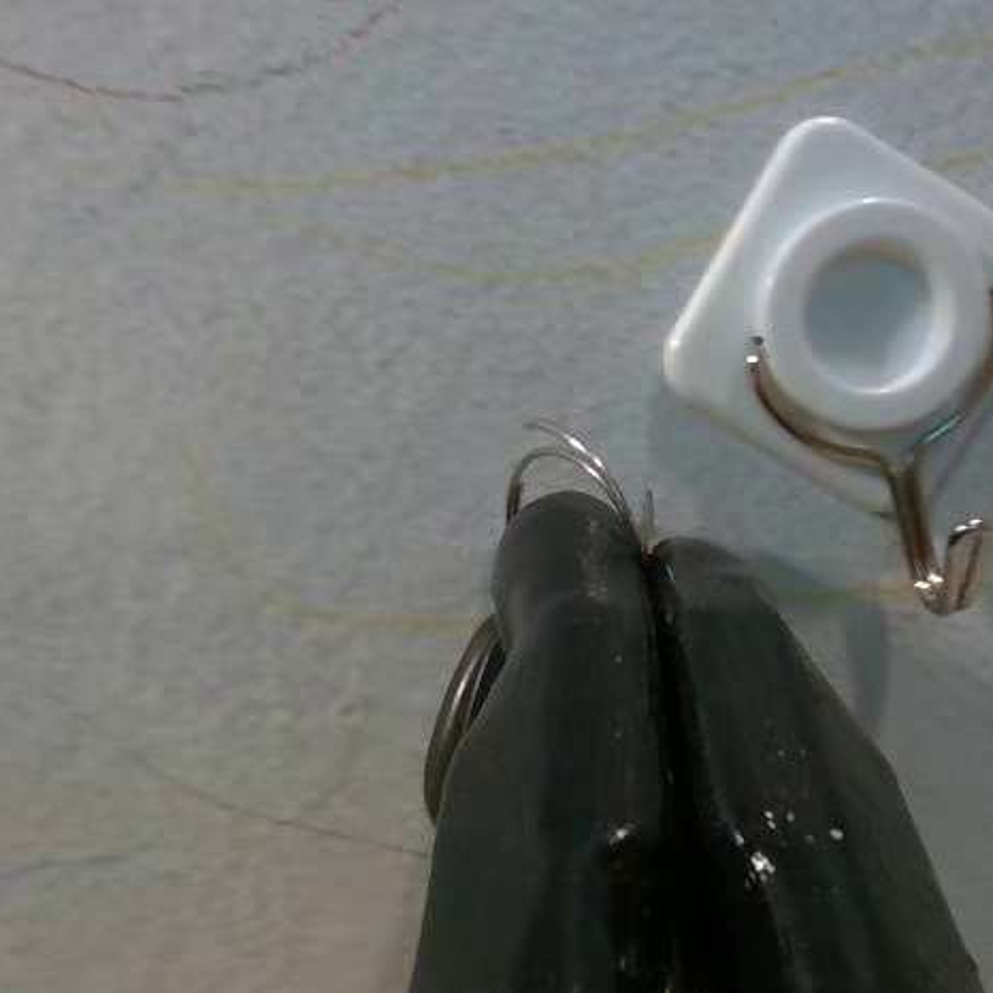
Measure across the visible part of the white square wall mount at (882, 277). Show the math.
Real size ≈ 4.3 cm
Opposite edges: (776, 455), (941, 179)
Size in pixels = √((941 - 776)² + (455 - 179)²) = 322 px
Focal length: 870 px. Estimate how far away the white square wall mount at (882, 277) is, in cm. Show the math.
Depth = focal length × real size / size in pixels = 870 × 4.3 / 322 = 11.6 cm
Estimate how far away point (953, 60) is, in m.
0.117
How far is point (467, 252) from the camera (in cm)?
12.0
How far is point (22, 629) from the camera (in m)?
0.127
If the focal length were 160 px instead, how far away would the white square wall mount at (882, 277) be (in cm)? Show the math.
Depth = focal length × real size / size in pixels = 160 × 4.3 / 322 = 2.1 cm
